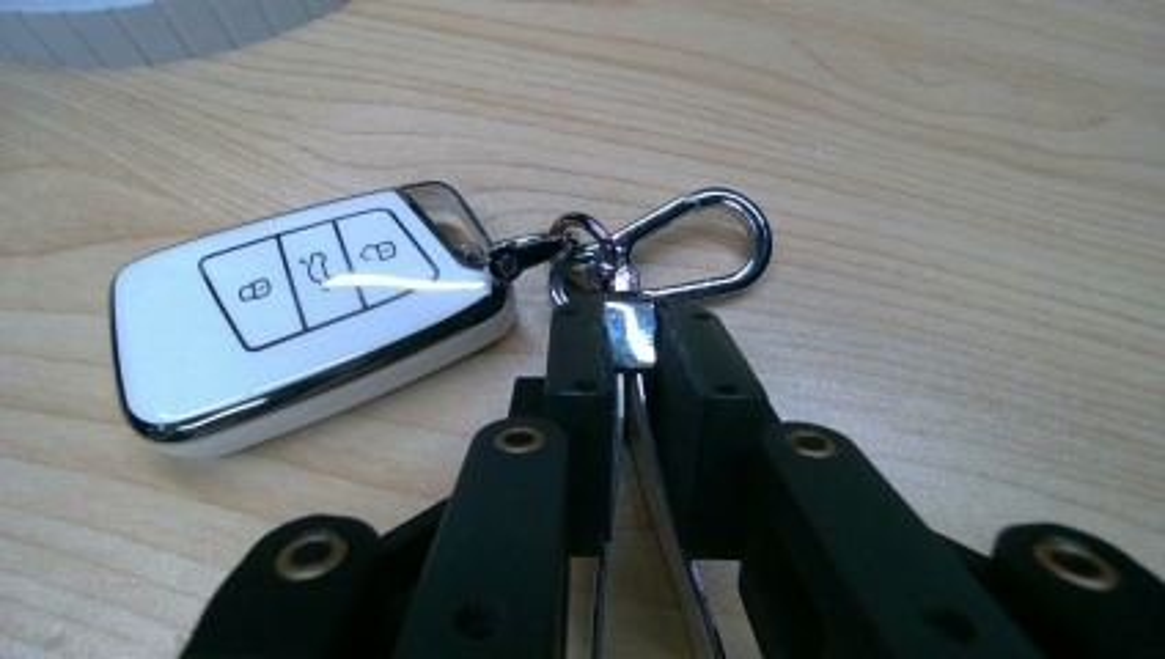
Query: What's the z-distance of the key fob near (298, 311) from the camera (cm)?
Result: Approximately 10.0cm
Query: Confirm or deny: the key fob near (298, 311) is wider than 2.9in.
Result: No
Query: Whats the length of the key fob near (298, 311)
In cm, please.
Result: Approximately 6.3cm
